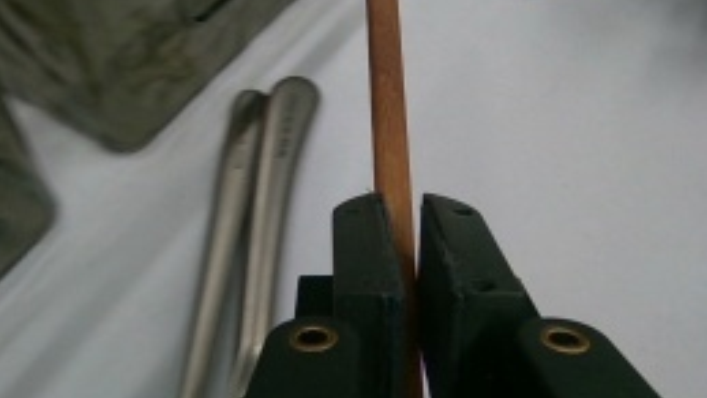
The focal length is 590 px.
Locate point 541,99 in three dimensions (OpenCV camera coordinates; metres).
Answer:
(0.076, -0.040, 0.240)

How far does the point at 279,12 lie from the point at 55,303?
0.465 feet

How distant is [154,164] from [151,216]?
20 millimetres

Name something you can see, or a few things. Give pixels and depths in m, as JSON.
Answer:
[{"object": "chopstick", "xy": [391, 102], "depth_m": 0.122}]

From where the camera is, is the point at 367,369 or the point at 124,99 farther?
the point at 124,99

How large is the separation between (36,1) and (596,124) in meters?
0.198

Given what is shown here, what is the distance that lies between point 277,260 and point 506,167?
0.092 m

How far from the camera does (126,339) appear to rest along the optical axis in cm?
16.5

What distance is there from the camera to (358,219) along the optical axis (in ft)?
0.320

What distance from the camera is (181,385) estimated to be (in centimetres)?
15.5

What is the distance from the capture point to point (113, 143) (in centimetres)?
19.5

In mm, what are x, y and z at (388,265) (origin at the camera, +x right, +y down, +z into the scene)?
(5, 10, 84)

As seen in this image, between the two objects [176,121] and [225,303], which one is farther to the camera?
[176,121]

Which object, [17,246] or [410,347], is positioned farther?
[17,246]

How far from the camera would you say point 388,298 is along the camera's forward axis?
0.077 m

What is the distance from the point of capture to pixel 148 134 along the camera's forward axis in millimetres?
200

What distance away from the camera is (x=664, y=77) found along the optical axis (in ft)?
0.841

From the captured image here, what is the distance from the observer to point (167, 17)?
17.8 cm
